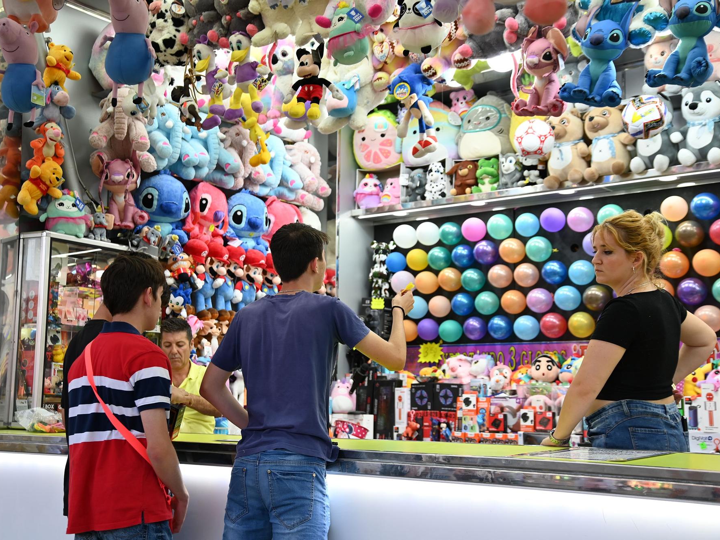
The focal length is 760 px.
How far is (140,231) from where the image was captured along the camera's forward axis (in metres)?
5.20

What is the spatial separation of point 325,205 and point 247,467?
525cm

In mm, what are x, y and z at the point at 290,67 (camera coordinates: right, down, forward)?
(-350, -1029, 3876)

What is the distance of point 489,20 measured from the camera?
277 cm

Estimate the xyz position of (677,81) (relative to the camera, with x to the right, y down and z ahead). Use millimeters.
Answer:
(1182, -700, 2846)

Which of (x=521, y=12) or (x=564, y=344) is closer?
(x=521, y=12)

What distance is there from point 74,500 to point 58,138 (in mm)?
2960

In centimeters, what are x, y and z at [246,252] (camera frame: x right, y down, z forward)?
(-90, -14, 609)

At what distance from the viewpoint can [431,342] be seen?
269 inches

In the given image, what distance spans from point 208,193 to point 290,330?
3856 millimetres

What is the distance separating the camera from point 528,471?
190cm

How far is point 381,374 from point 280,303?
11.7ft

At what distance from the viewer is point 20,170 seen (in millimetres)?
4493

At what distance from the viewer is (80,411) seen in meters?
2.12

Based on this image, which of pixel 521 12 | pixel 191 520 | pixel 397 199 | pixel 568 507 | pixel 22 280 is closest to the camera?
pixel 568 507

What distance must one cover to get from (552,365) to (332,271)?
89.1 inches

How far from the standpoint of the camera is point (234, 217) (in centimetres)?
599

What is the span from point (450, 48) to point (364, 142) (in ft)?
11.7

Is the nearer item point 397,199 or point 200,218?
point 200,218

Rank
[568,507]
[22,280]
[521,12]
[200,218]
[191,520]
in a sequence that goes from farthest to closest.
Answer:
[200,218], [22,280], [521,12], [191,520], [568,507]

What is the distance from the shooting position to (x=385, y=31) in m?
3.59

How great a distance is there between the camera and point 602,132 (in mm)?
5659
